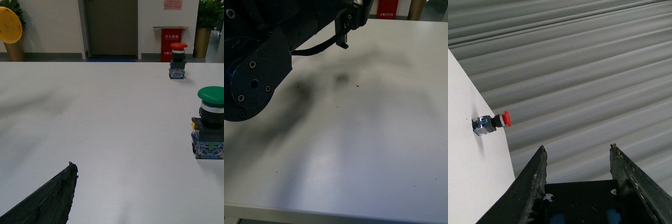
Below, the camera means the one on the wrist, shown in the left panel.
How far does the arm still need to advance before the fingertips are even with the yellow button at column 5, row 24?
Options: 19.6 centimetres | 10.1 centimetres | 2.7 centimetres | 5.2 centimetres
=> 19.6 centimetres
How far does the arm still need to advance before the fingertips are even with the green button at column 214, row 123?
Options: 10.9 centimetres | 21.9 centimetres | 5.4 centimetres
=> 10.9 centimetres
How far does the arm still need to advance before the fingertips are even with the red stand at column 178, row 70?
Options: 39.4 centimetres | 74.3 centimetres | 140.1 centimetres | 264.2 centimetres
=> 39.4 centimetres
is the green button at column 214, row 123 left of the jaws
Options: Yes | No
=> No
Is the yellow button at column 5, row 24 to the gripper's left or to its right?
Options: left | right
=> left
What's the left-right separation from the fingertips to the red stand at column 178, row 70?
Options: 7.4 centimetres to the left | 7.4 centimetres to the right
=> 7.4 centimetres to the right
